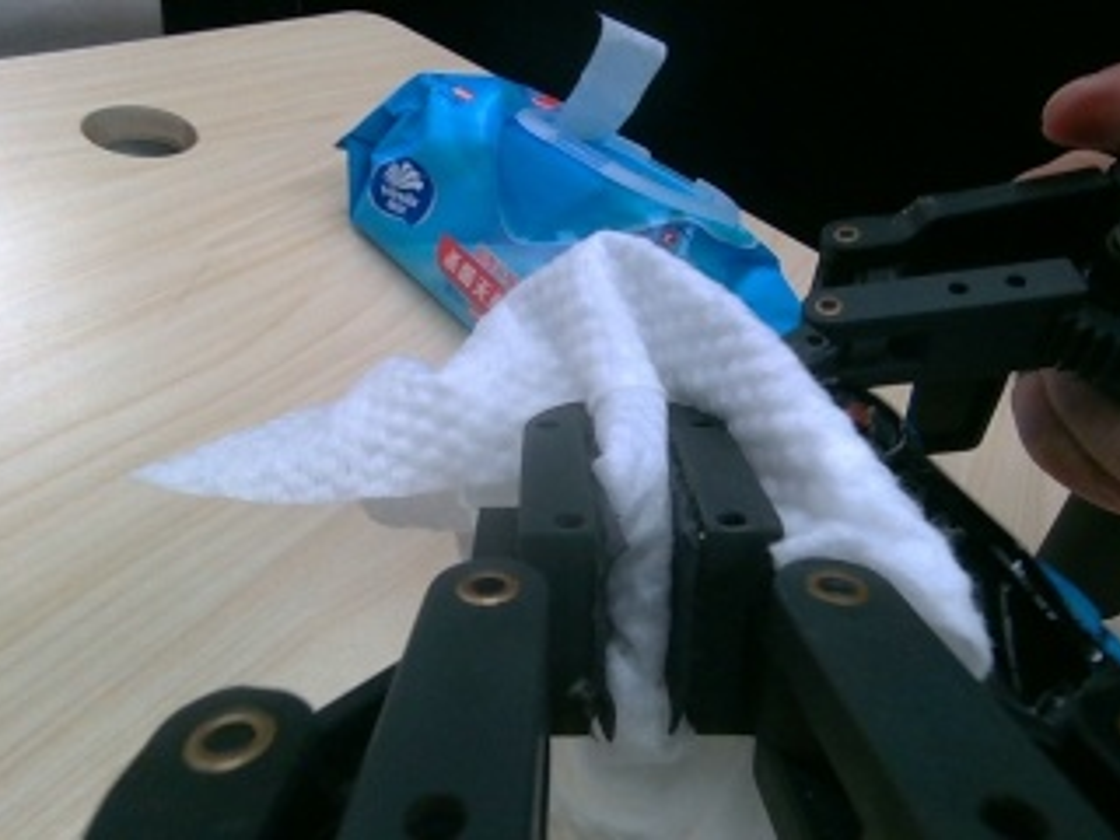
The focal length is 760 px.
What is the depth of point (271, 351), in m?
0.283
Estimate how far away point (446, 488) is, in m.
0.109
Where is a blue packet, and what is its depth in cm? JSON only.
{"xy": [488, 187], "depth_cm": 29.4}
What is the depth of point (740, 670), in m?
0.077
